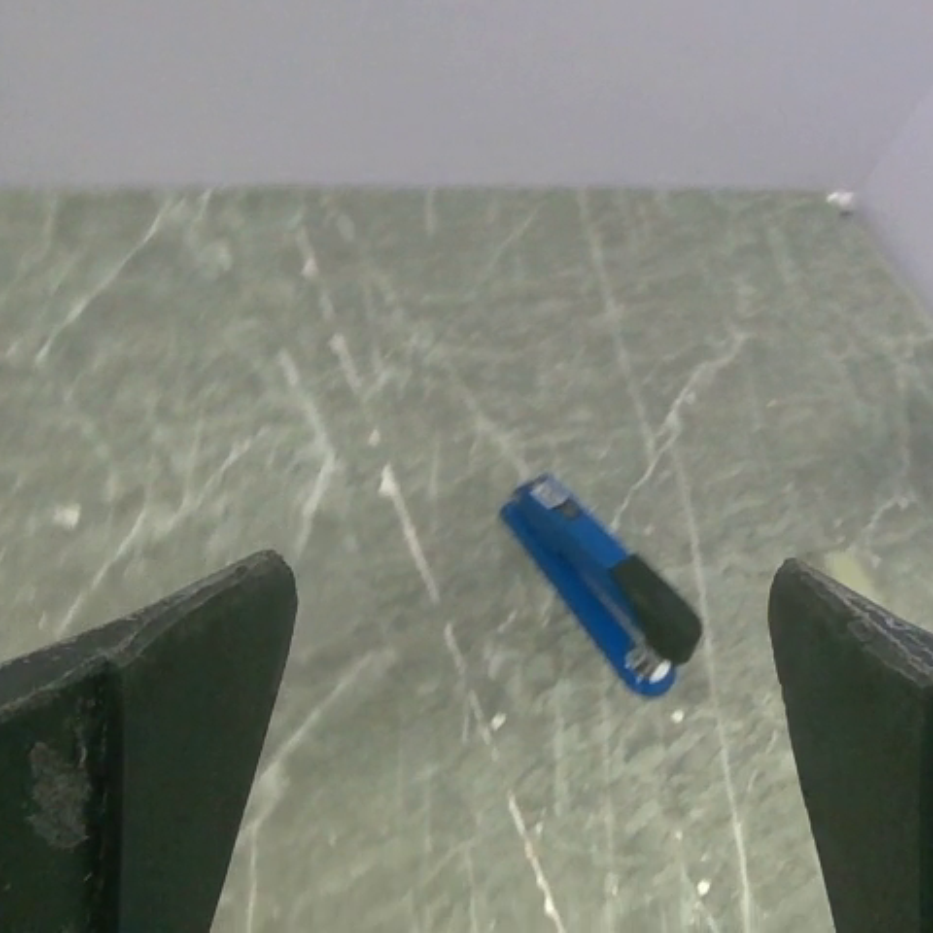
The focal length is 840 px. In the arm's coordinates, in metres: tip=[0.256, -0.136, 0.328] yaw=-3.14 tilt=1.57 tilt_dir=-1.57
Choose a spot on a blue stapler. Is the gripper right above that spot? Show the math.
Blue stapler: pixel (640, 622)
Where the gripper would land: (320, 919)
Offset right in the image ≈ 0.144 m
Offset up in the image ≈ 0.155 m
Image right, in the arm's axes = (cos(yaw), sin(yaw)) = (cos(-3.14), sin(-3.14)) = (-1.000, -0.002)
Image up, in the arm's axes = (-sin(yaw), cos(yaw)) = (0.002, -1.000)
Move = offset right × image right + offset up × image up = 0.144 × (-1.000, -0.002) + 0.155 × (0.002, -1.000) = (-0.144, -0.155) m
Target = tip + move = (0.256, -0.136) + (-0.144, -0.155) = (0.112, -0.291) m
Length of the move = √((-0.144)² + (-0.155)²) = 0.212 m
Lined up (within 0.02 m)? 0.212 ≥ 0.02, so no
